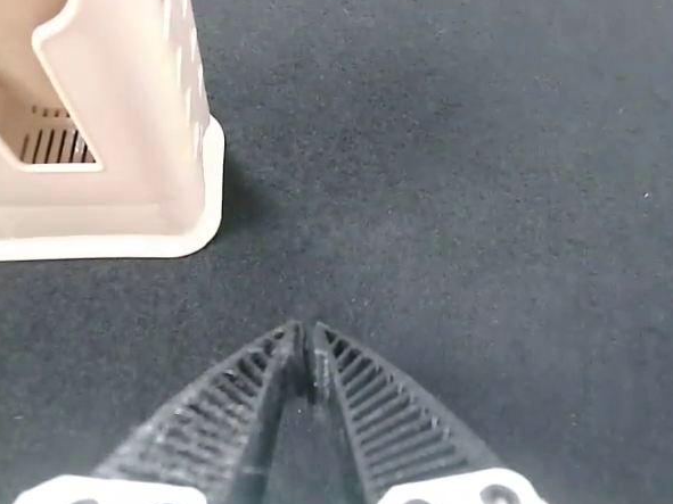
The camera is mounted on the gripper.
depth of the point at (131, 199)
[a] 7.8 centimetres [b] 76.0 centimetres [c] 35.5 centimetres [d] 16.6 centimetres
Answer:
[d]
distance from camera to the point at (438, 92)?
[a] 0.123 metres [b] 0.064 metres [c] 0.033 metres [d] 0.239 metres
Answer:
[d]
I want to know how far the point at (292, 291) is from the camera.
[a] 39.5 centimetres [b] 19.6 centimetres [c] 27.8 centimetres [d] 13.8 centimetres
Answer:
[b]
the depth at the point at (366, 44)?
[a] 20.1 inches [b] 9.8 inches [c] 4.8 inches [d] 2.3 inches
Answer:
[b]
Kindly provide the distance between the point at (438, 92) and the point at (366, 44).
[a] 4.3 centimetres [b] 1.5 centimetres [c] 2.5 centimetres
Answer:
[a]
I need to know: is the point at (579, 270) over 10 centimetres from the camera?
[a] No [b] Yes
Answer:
[b]
